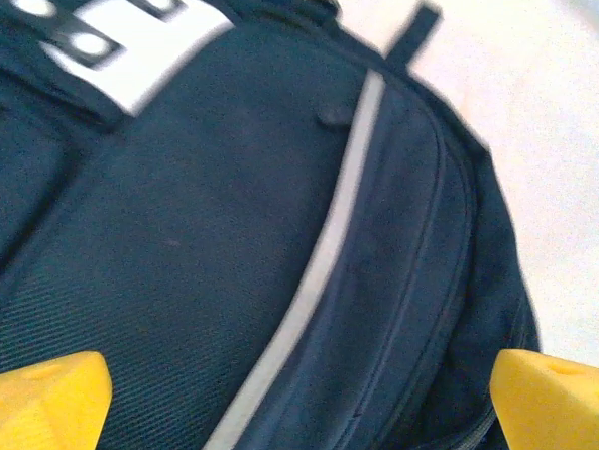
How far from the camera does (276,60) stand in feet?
0.750

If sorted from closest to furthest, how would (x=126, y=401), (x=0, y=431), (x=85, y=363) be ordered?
(x=0, y=431)
(x=85, y=363)
(x=126, y=401)

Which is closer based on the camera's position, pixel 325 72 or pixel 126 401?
pixel 126 401

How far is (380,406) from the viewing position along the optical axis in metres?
0.191

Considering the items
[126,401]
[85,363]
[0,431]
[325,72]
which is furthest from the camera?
[325,72]

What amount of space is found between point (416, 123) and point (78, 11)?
199 millimetres

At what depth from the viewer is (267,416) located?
6.37 inches

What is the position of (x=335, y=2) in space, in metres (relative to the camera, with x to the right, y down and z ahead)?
(0.026, -0.165, 0.291)

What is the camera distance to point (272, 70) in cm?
22.5

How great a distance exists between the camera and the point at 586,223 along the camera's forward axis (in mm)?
321

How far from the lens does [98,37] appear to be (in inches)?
8.23

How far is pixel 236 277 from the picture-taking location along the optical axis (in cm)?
17.7

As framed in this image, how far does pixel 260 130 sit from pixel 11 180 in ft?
0.379

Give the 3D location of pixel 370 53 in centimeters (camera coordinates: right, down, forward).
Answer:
(5.0, -12.0, 27.6)

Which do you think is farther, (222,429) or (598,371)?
(222,429)

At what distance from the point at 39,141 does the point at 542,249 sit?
13.20 inches

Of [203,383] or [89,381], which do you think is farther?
[203,383]

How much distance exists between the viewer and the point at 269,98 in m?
0.217

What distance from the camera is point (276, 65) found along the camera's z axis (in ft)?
0.746

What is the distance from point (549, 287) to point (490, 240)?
109 millimetres

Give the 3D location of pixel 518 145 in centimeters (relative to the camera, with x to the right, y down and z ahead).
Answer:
(18.6, -6.7, 33.5)

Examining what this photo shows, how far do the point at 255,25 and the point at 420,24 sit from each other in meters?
0.184

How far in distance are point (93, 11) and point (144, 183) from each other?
11.7 centimetres
